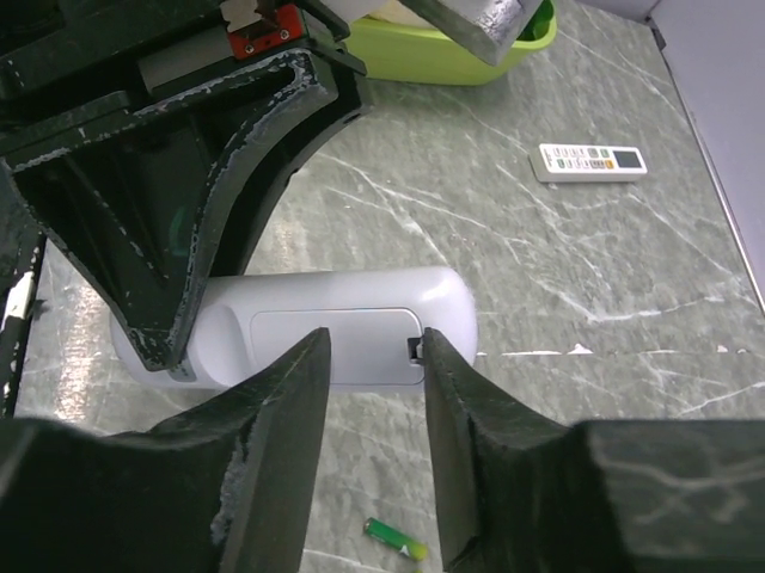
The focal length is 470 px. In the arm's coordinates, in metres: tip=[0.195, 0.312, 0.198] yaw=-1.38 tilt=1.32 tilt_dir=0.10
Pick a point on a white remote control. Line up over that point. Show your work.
White remote control: at (558, 164)
Going straight down, the gripper lands at: (370, 345)
Offset right in the image ≈ 0.249 m
Offset up in the image ≈ 0.269 m
Image right, in the arm's axes = (cos(yaw), sin(yaw)) = (cos(-1.38), sin(-1.38)) = (0.190, -0.982)
Image up, in the arm's axes = (-sin(yaw), cos(yaw)) = (0.982, 0.190)
Move = offset right × image right + offset up × image up = 0.249 × (0.190, -0.982) + 0.269 × (0.982, 0.190) = (0.311, -0.193) m
Goal = tip + move = (0.195, 0.312) + (0.311, -0.193) = (0.506, 0.119) m
Length of the move = √(0.311² + (-0.193)²) = 0.366 m
Already lined up (within 0.02 m)? 0.366 ≥ 0.02, so no
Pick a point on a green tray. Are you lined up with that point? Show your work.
Green tray: at (397, 53)
Going straight down, the gripper lands at: (370, 345)
Offset right in the image ≈ 0.057 m
Offset up in the image ≈ 0.305 m
Image right, in the arm's axes = (cos(yaw), sin(yaw)) = (cos(-1.38), sin(-1.38)) = (0.190, -0.982)
Image up, in the arm's axes = (-sin(yaw), cos(yaw)) = (0.982, 0.190)
Move = offset right × image right + offset up × image up = 0.057 × (0.190, -0.982) + 0.305 × (0.982, 0.190) = (0.310, 0.002) m
Goal = tip + move = (0.195, 0.312) + (0.310, 0.002) = (0.505, 0.314) m
Length of the move = √(0.310² + 0.002²) = 0.310 m
Lined up (within 0.02 m)? 0.310 ≥ 0.02, so no
